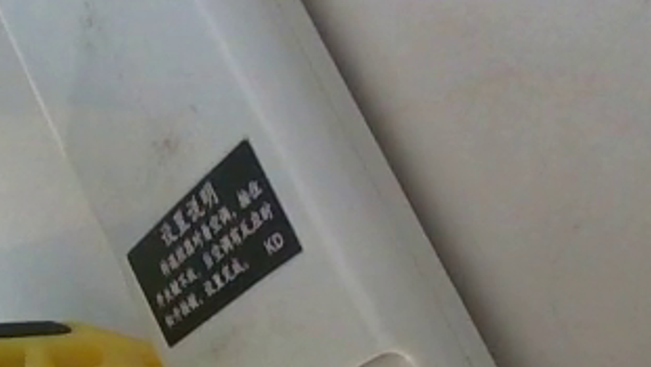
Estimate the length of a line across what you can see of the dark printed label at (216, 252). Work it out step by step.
True size ≈ 1.7 cm
Edges: (178, 201), (244, 291)
Size in the image = sqrt((244 - 178)^2 + (291 - 201)^2) = 112 px
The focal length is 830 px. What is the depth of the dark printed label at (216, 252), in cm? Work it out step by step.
Depth = focal length * true size / size in the image = 830 * 1.7 / 112 = 12.6 cm
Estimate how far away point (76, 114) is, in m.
0.133
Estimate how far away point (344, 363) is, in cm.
10.8
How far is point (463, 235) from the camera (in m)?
0.112
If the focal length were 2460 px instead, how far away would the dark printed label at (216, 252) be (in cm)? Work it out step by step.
Depth = focal length * true size / size in the image = 2460 * 1.7 / 112 = 37.3 cm
